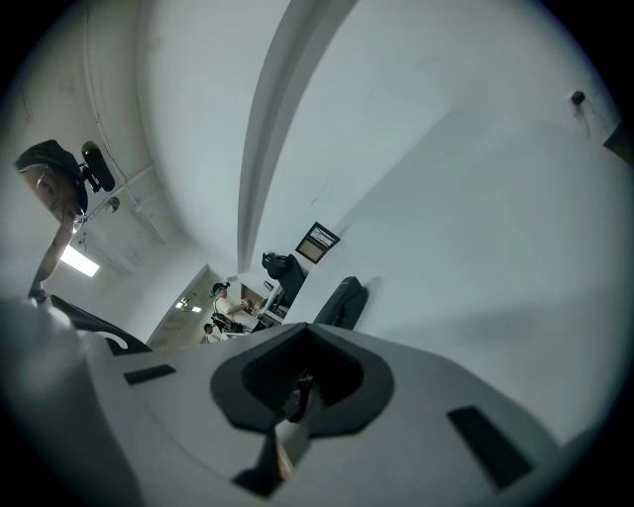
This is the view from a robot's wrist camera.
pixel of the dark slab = [342, 302]
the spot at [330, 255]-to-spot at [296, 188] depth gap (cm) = 21
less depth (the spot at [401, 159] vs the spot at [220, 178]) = spot at [401, 159]
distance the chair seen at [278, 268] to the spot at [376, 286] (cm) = 88
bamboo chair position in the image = bamboo chair not visible
